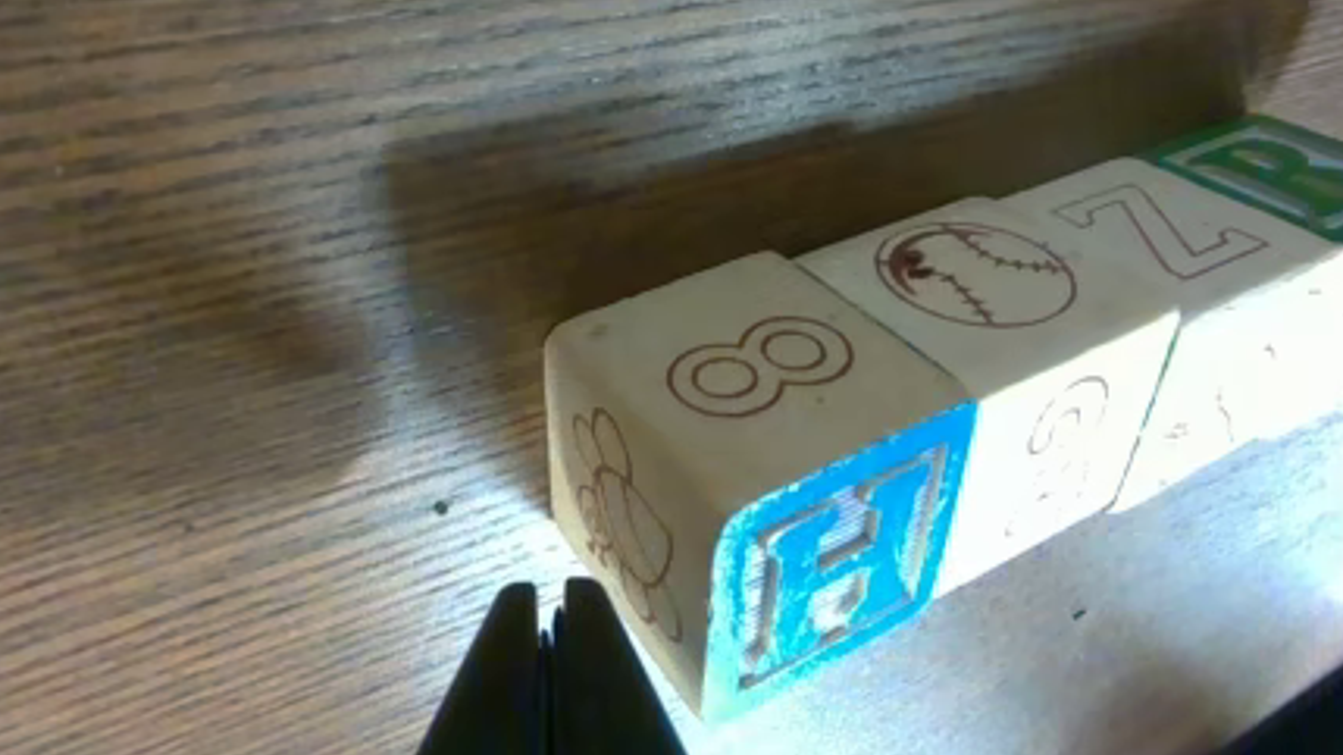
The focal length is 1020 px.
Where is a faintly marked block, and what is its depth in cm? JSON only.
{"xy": [756, 424], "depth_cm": 9.1}
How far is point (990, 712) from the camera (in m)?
0.217
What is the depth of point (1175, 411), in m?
0.114
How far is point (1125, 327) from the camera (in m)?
0.102
